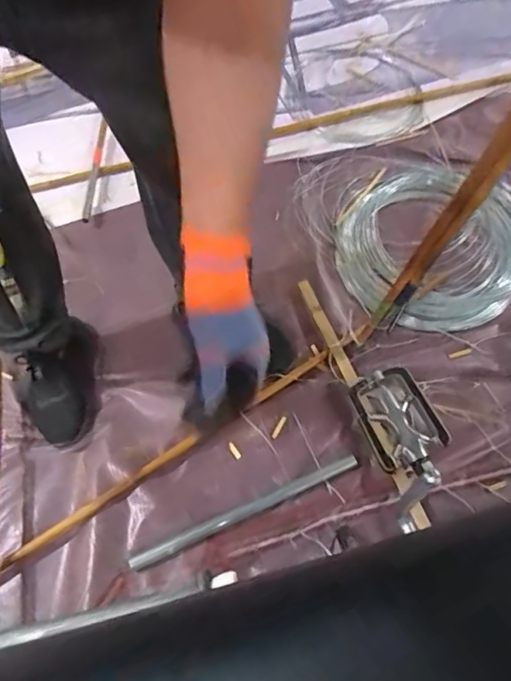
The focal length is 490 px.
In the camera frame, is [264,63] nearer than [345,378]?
Yes

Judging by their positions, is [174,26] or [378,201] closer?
[174,26]

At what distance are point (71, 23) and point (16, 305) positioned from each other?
0.300 m

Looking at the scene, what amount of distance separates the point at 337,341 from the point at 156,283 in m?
0.726

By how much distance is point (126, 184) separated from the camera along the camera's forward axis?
1.424 m

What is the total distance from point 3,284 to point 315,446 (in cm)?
60.9

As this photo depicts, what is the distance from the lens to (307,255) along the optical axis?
1198 millimetres

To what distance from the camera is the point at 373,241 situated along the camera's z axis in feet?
3.984

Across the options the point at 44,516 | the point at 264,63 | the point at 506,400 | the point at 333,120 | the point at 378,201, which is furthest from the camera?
the point at 333,120

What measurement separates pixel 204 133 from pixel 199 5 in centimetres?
8.5

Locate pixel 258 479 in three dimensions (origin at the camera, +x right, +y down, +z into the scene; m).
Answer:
(0.006, 0.267, 0.922)

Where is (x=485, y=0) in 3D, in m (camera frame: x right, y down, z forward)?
(0.819, -1.204, 1.814)

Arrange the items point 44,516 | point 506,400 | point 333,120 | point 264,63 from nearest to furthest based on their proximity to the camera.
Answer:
1. point 264,63
2. point 44,516
3. point 506,400
4. point 333,120

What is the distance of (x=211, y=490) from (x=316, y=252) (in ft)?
2.006

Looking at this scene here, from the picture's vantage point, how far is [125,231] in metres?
1.513

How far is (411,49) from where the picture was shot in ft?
5.188

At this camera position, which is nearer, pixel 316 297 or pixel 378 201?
pixel 316 297

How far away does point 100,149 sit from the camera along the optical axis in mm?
1388

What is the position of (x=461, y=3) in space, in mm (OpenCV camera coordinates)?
(748, -1217, 1851)

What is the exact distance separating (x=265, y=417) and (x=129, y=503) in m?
0.303

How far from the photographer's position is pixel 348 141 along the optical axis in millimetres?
1415

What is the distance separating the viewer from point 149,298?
1541 millimetres

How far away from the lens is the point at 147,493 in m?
0.905
